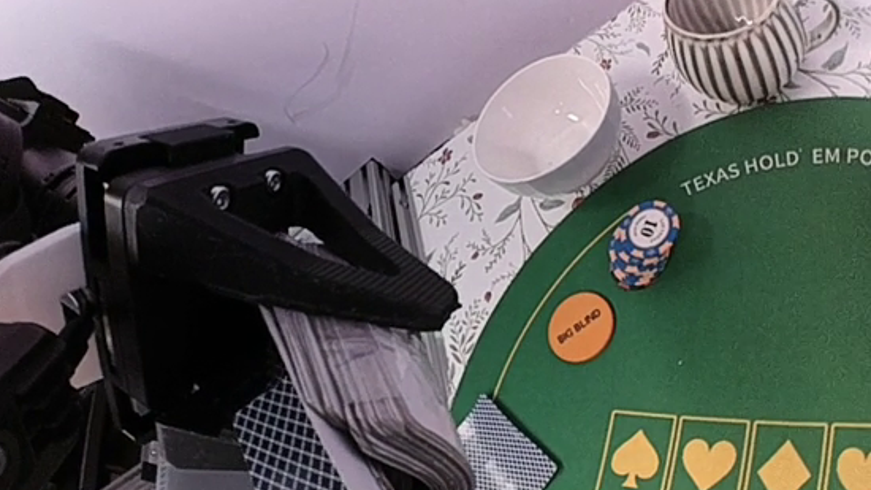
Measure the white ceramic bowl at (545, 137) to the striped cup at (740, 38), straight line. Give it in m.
0.177m
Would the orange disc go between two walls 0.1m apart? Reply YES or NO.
YES
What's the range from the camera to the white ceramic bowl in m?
0.417m
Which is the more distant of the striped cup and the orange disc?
the orange disc
